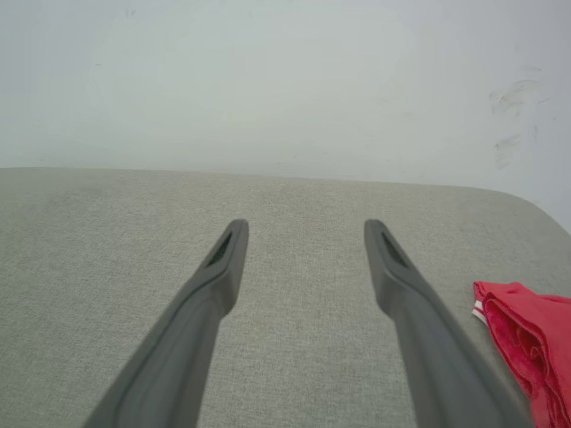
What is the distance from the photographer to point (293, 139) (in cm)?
65.0

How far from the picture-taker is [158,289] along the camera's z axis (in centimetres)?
28.6

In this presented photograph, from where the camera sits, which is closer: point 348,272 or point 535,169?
point 348,272

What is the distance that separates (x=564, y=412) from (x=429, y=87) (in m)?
0.550

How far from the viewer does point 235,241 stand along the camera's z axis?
9.5 cm

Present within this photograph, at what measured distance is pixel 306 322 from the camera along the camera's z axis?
0.825ft

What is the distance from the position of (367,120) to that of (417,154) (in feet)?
0.450

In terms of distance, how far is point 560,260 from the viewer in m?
0.314

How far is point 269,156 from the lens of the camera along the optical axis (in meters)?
0.679

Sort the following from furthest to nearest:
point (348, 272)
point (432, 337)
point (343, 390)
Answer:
point (348, 272)
point (343, 390)
point (432, 337)

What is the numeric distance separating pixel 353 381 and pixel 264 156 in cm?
54.4

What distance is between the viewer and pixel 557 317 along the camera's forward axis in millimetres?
206

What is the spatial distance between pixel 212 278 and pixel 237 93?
0.610 meters

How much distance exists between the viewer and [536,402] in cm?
17.8

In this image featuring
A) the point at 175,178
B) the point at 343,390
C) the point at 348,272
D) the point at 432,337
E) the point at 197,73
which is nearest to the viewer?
the point at 432,337

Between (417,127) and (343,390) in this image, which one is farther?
(417,127)

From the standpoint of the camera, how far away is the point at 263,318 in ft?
0.839

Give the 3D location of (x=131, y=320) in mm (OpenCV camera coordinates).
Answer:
(-135, 93, 261)

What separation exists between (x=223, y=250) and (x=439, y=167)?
2.156 ft

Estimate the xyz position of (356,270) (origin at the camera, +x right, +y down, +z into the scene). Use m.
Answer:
(0.074, 0.059, 0.299)

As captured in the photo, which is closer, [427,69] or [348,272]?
[348,272]

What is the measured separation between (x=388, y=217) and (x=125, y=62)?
63.0 cm

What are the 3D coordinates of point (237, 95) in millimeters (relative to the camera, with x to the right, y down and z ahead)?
(-103, -253, 621)
